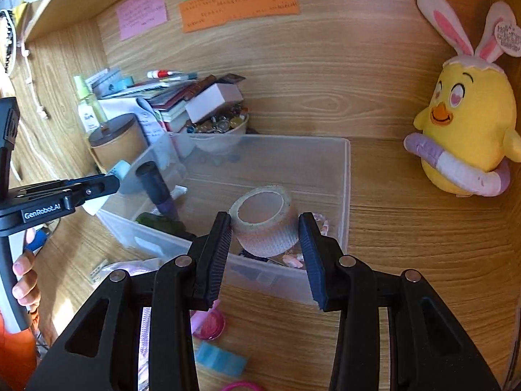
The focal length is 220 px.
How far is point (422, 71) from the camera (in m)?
0.255
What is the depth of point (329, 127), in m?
0.369
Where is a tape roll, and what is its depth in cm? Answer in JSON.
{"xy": [265, 226], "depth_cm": 10.8}
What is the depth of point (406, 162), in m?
0.290
